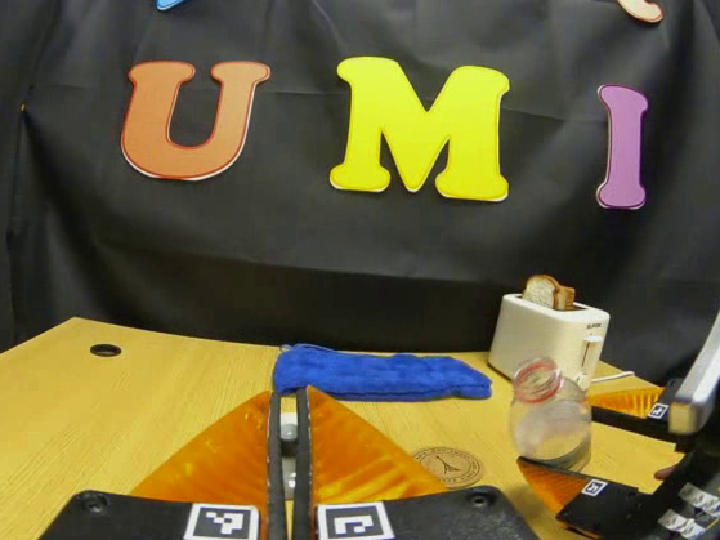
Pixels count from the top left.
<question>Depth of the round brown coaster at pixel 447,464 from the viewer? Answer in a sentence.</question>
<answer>Its depth is about 424 mm.</answer>
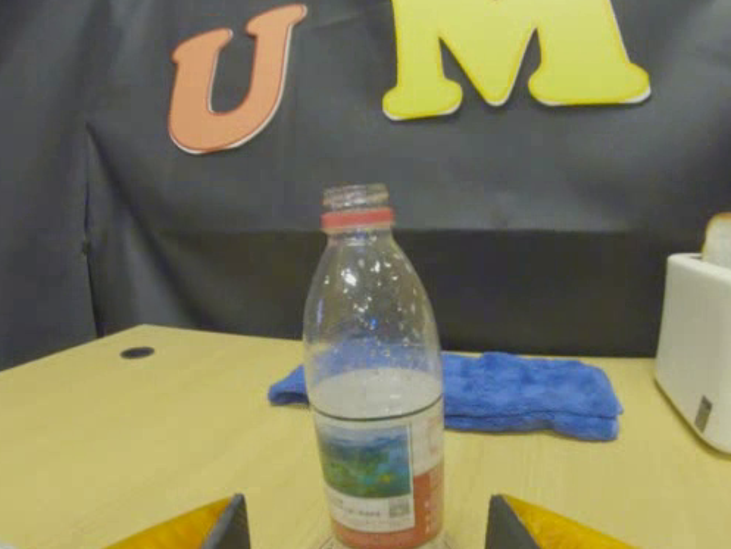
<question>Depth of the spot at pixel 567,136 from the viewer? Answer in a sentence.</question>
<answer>Its depth is about 537 mm.</answer>
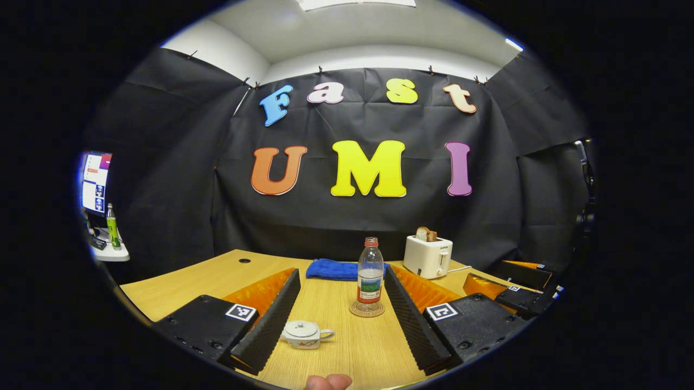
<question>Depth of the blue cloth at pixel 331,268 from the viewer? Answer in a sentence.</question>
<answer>Its depth is about 623 mm.</answer>
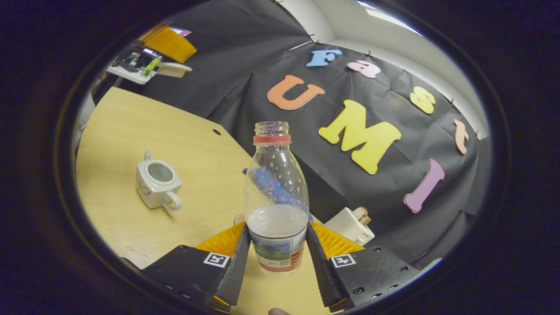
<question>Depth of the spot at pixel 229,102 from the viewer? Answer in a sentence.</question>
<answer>Its depth is about 1037 mm.</answer>
